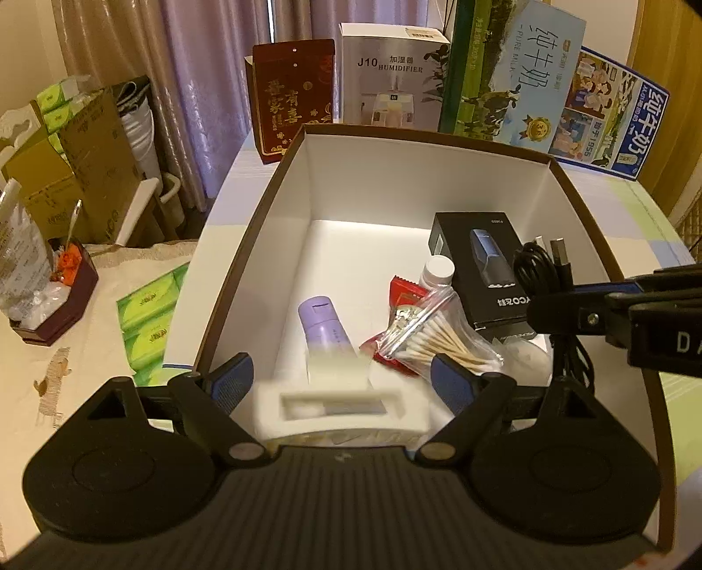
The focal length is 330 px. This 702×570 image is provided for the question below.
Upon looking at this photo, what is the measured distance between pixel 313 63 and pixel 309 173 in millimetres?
167

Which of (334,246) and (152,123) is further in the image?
(152,123)

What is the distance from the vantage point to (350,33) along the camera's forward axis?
1.005 feet

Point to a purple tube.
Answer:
(327, 336)

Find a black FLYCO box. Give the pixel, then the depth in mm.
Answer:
(478, 268), 255 mm

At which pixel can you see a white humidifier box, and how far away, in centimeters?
(393, 75), 34.4 centimeters

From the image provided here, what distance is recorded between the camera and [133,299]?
504mm

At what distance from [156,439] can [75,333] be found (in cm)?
76.6

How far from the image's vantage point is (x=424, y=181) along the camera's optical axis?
0.30 m

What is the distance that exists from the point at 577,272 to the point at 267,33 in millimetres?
1266

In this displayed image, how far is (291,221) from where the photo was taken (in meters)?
0.27

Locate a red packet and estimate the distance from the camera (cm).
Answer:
(406,294), 25.3 cm

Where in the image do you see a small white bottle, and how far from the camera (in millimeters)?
[437, 270], 251 millimeters

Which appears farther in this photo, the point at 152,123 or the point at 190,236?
the point at 190,236

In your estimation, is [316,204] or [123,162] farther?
[123,162]

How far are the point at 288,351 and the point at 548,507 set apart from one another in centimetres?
23.4

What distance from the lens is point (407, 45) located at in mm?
311

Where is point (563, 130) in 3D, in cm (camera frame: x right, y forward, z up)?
(37.5, 42.2, 25.2)

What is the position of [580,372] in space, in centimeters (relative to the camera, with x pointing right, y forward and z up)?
(11.7, 12.5, -4.6)

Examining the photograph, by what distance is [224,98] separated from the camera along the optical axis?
46.29 inches

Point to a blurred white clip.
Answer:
[338, 406]

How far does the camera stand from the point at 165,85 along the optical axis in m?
1.01

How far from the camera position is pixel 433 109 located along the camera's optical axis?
38.3 centimetres
